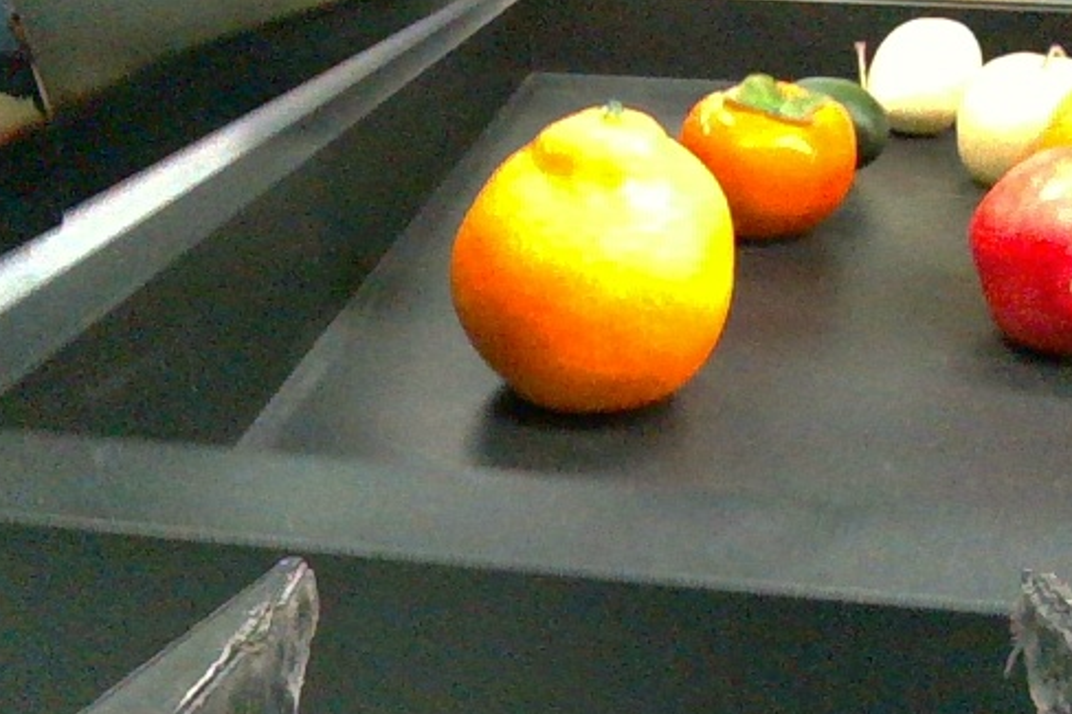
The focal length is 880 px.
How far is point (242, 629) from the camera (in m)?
0.083
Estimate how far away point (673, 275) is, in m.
0.254
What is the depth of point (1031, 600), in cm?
9.6
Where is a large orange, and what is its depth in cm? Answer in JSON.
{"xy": [594, 247], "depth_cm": 24.6}
